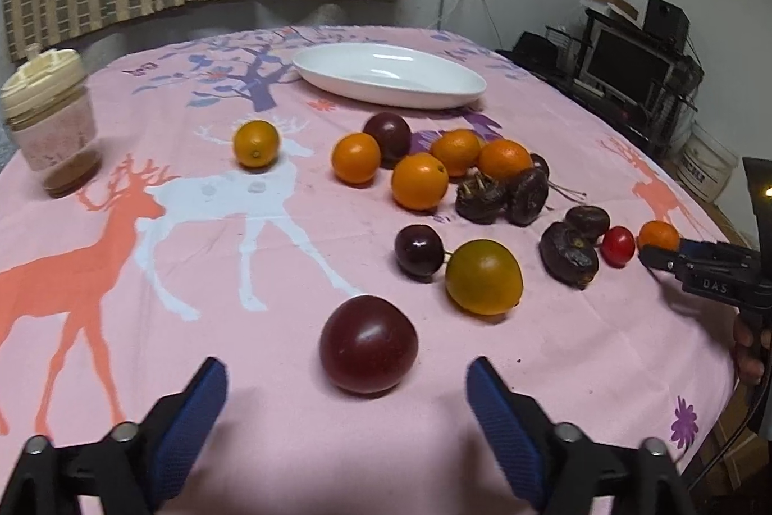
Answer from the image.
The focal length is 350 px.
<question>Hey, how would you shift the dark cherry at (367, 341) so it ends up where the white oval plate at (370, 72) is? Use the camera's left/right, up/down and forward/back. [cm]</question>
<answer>2.8 centimeters right, 30.9 centimeters up, 31.2 centimeters forward</answer>
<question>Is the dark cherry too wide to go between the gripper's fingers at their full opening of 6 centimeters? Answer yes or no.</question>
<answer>no</answer>
